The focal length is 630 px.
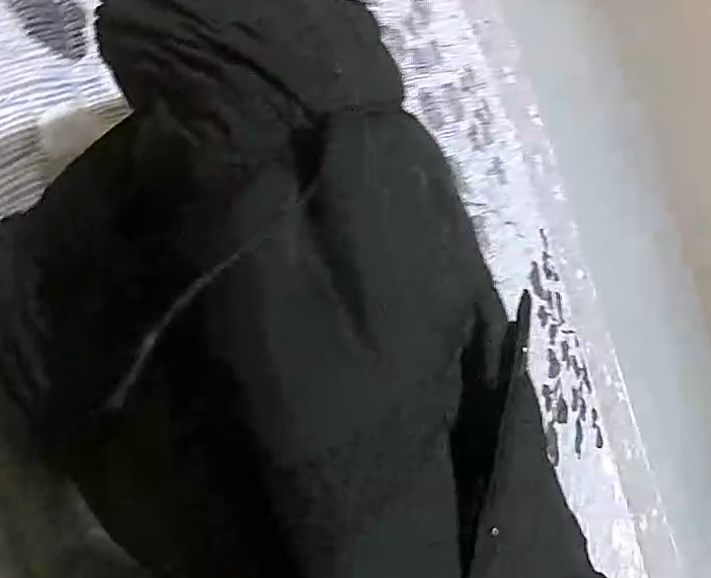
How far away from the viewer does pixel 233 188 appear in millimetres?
91

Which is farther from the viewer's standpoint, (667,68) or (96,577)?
(667,68)

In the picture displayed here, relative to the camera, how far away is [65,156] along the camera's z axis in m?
0.145

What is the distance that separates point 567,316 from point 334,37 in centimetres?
40.4

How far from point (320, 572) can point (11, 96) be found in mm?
132

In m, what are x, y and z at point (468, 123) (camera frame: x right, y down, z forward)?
(0.073, -0.113, 0.405)

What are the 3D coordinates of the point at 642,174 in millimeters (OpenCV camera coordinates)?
(533, -233, 1080)

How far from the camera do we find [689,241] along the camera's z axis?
6.132 feet

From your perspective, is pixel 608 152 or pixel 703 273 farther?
pixel 703 273

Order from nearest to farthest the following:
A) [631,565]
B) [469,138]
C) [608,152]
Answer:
1. [469,138]
2. [631,565]
3. [608,152]

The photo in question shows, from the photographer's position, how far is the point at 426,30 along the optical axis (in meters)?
0.394

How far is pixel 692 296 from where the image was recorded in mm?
1278

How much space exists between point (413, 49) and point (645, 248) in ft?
2.328

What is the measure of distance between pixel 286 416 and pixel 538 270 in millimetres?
379

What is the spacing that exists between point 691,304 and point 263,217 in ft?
4.557

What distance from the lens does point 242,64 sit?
0.328 feet

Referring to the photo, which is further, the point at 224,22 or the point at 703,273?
the point at 703,273

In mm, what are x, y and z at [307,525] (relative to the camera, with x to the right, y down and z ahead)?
(-7, 34, 85)

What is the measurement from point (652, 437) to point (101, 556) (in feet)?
2.354

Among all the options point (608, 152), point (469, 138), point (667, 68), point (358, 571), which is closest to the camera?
point (358, 571)

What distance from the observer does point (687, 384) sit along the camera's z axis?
97.5 centimetres

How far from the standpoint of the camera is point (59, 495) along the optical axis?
121 mm

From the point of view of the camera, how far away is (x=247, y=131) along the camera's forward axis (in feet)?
0.316
